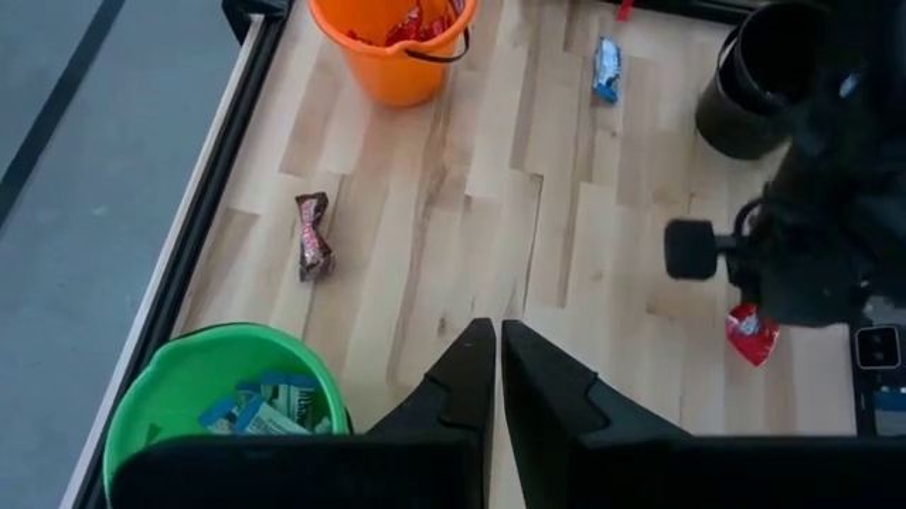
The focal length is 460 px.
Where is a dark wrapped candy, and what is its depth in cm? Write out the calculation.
Pixel: (313, 235)
Edges: (311, 194), (316, 279)
Apparent size = sqrt((316 - 311)**2 + (279 - 194)**2) = 85 px
True size ~ 9.3 cm
Distance = focal length * true size / apparent size = 460 * 9.3 / 85 = 50.3 cm
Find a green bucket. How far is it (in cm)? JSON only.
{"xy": [177, 385], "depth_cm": 36.2}
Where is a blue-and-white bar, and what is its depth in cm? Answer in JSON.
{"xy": [608, 68], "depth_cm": 57.0}
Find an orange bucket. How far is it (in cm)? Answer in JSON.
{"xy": [390, 50], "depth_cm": 42.2}
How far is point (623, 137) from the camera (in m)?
0.561
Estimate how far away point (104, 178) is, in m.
1.401
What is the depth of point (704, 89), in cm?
58.6
